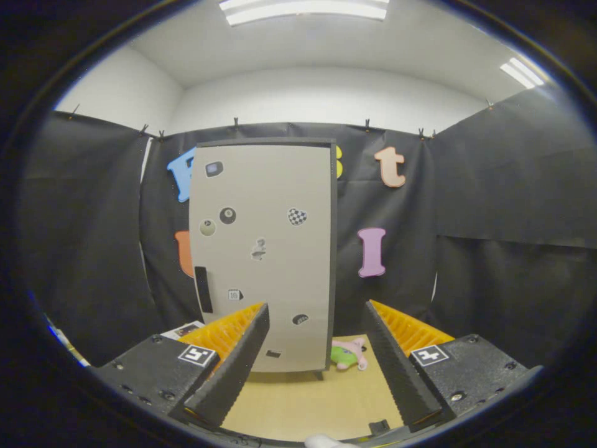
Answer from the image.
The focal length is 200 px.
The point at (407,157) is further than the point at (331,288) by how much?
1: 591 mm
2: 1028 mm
1
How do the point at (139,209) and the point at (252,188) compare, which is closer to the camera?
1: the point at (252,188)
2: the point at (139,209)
1
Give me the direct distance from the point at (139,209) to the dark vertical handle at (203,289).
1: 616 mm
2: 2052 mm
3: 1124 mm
3
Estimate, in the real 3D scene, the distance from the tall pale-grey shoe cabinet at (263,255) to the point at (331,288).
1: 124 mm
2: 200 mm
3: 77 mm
2
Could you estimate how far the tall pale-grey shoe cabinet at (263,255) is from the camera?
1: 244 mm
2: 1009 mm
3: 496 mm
3
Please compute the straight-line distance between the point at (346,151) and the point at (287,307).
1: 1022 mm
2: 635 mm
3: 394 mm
1
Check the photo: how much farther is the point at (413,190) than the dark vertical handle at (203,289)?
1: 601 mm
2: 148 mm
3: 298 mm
1
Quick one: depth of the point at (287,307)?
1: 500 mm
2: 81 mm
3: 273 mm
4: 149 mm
1
